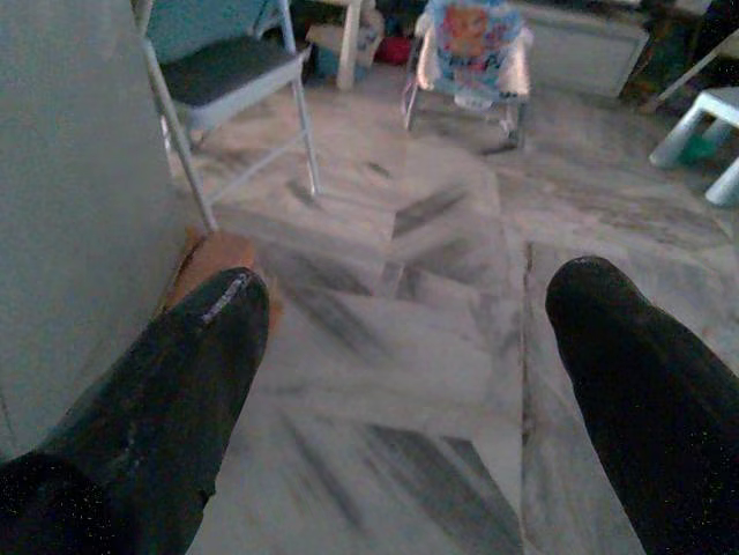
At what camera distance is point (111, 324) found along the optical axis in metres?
0.594

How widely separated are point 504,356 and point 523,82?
103.8 cm

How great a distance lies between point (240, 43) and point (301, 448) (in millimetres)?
889

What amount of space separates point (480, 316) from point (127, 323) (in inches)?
30.15

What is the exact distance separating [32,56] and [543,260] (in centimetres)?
118.8

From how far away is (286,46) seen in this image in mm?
1109

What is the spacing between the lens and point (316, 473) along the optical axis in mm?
815

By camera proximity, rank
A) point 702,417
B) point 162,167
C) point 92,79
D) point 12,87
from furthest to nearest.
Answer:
point 162,167 > point 92,79 > point 12,87 > point 702,417

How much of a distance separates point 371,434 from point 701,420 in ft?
2.829

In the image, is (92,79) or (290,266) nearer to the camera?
(92,79)

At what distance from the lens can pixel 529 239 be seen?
135.4 centimetres

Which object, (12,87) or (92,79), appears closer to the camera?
(12,87)

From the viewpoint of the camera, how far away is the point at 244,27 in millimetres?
1056

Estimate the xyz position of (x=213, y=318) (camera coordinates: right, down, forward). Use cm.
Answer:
(-2.6, 0.7, 7.6)

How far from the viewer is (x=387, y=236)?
127.4cm

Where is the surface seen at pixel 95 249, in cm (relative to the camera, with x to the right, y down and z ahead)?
(-32.2, -2.8, 54.4)

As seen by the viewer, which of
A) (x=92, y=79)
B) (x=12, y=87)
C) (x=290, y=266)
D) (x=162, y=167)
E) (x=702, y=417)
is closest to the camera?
(x=702, y=417)

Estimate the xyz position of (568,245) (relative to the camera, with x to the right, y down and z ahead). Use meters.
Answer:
(0.579, -0.079, 1.358)

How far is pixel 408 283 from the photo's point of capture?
1.156m

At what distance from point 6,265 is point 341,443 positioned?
61.1 centimetres

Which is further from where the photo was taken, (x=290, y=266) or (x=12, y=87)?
(x=290, y=266)

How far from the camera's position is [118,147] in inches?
22.57

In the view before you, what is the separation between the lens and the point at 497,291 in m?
1.181
